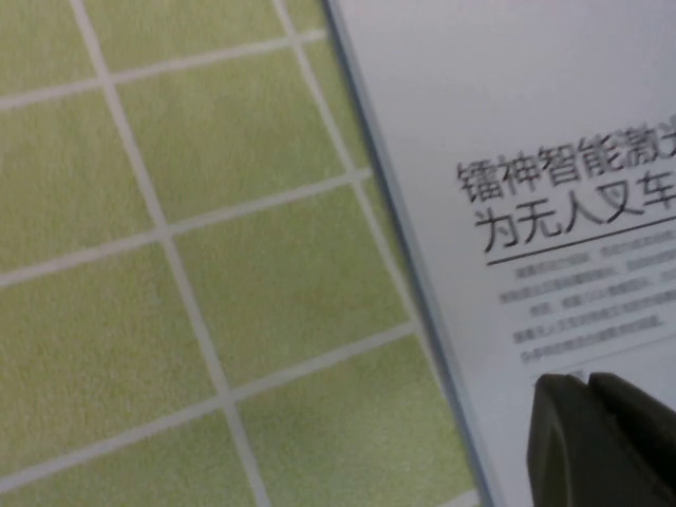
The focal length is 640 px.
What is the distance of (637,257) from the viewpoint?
19.5 cm

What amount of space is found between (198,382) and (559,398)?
0.090m

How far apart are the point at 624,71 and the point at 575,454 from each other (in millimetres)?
173

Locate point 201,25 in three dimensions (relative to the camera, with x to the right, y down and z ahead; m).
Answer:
(-0.039, -0.069, 0.188)

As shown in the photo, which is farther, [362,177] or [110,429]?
[362,177]

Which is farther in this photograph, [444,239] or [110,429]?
[444,239]

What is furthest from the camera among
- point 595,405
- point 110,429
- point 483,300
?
point 483,300

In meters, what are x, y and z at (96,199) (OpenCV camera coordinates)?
(-0.062, -0.016, 0.166)

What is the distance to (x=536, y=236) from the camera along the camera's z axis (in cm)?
19.0

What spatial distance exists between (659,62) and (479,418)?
0.142 metres

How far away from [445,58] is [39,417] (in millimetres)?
154

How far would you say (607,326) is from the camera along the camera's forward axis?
0.186m

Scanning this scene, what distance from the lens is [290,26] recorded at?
194mm

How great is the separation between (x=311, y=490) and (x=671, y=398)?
0.106m

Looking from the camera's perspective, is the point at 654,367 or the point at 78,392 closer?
the point at 78,392

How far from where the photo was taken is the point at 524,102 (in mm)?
204

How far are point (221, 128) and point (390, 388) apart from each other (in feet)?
0.281

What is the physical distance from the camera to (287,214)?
0.577 feet

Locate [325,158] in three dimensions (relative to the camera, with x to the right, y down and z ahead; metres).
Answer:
(-0.002, -0.030, 0.183)

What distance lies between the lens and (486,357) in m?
0.175

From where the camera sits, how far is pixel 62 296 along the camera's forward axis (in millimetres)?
157

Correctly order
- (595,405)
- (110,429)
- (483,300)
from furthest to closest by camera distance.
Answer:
(483,300) > (110,429) > (595,405)

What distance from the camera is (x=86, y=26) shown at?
180 mm
